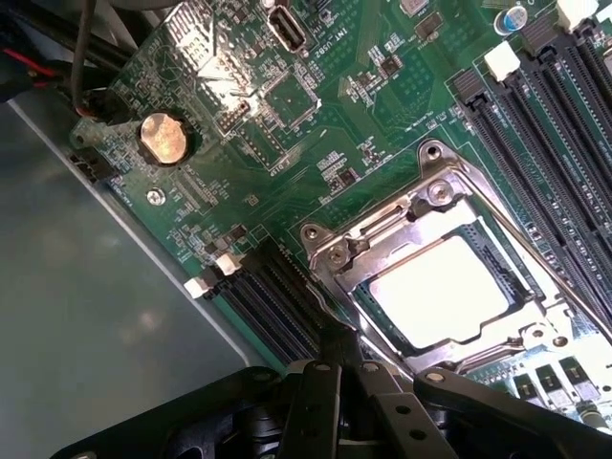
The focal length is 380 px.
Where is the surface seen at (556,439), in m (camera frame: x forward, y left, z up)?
(0.074, -0.050, -0.041)

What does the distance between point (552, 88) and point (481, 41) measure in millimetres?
26

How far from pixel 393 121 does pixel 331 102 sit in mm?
23

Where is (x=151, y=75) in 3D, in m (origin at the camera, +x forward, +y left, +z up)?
(0.143, 0.059, 0.061)

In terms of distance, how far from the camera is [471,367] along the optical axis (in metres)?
0.16

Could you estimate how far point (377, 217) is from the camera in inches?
5.59

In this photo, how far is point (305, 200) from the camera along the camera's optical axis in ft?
0.49

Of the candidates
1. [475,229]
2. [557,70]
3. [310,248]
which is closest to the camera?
[557,70]

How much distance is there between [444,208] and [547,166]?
34mm

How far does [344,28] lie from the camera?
12.3cm

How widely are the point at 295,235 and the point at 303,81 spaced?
0.06 m

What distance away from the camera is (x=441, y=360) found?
15.8cm

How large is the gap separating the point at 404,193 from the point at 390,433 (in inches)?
3.31

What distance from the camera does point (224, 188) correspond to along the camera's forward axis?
155 mm

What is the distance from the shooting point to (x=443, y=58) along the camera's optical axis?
120mm

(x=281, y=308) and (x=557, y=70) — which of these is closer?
(x=557, y=70)

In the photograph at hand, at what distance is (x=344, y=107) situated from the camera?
0.435ft

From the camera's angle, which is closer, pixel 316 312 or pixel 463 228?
pixel 463 228

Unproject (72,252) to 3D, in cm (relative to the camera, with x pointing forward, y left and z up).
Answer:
(15.5, 9.7, -0.8)

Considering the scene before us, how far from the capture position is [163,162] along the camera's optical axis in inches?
5.92

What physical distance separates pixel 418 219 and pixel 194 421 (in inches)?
3.76

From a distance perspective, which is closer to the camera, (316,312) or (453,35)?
(453,35)

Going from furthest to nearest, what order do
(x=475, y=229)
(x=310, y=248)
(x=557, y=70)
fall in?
(x=310, y=248)
(x=475, y=229)
(x=557, y=70)
